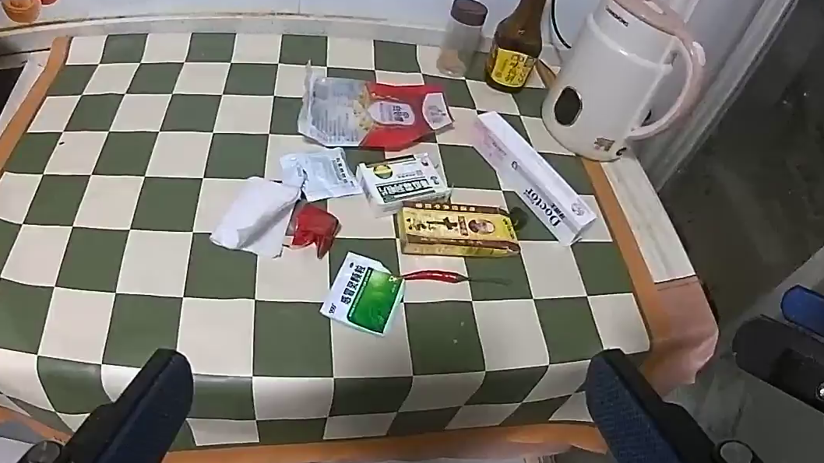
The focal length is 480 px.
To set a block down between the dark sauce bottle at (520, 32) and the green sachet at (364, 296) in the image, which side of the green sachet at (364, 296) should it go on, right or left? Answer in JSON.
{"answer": "right"}
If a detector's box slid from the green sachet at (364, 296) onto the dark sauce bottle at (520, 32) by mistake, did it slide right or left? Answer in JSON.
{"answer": "right"}
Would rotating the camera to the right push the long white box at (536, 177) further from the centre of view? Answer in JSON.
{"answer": "no"}
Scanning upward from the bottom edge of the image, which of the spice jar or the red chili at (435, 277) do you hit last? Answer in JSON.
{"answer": "the spice jar"}
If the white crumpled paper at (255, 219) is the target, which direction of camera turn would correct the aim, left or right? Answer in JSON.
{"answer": "left"}
